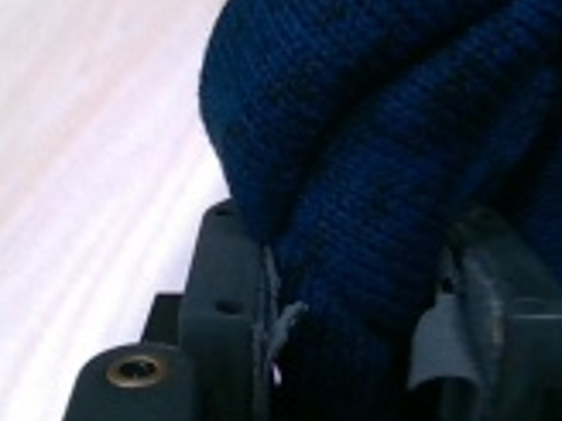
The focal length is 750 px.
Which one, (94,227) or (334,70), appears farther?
(94,227)

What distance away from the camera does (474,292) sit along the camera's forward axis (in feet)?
0.271

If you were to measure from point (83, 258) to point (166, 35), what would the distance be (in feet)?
0.337

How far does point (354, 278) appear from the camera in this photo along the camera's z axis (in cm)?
8.9

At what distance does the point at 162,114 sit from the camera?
29.0cm

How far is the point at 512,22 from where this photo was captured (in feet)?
0.282

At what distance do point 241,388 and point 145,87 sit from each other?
235mm

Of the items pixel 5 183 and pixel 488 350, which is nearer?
pixel 488 350

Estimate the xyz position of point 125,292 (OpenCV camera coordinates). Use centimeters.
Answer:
(-5.3, 2.8, 25.5)

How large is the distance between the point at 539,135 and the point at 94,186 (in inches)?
8.23

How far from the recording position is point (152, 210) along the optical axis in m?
0.269

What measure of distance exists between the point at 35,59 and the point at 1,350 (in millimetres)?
128

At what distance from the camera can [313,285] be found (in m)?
0.091

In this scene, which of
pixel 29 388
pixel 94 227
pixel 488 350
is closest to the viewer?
pixel 488 350

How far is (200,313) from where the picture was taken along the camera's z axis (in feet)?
0.257

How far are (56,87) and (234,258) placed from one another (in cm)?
23.8

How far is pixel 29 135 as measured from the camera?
0.295 meters

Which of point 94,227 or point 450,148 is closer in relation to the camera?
point 450,148

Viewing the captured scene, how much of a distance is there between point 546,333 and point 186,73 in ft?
0.800

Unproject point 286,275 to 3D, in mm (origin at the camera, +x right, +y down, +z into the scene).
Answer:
(1, 8, 93)

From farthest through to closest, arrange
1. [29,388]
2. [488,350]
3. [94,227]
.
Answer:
[94,227]
[29,388]
[488,350]

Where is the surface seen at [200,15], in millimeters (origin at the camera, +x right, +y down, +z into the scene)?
(-34, -82, 312)

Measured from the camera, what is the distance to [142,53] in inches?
12.10
